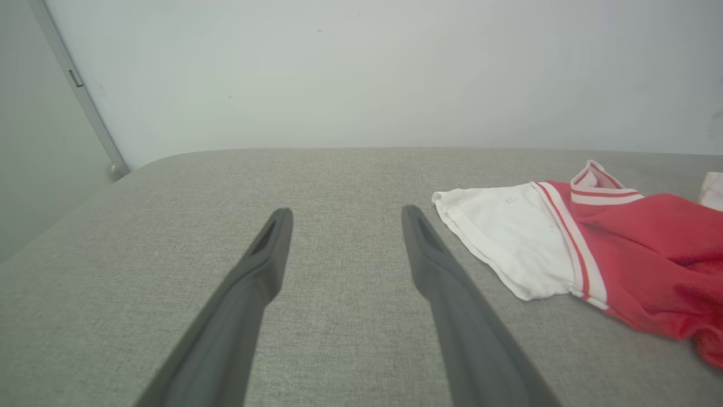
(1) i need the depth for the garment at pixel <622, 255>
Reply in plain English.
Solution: It's 0.20m away.
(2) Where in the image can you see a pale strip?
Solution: <79, 96>
